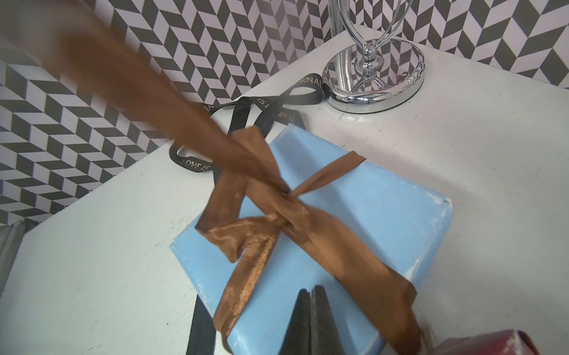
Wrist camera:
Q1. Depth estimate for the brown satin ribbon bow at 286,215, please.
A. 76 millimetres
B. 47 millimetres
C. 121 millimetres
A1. C

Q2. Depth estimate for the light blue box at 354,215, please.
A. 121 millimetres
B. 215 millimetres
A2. A

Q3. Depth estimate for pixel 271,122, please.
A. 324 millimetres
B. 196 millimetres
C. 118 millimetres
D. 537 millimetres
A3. A

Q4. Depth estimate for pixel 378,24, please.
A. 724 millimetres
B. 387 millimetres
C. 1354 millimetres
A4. B

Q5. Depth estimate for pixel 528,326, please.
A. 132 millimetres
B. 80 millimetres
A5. A

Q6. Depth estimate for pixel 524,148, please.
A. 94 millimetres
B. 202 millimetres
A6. B

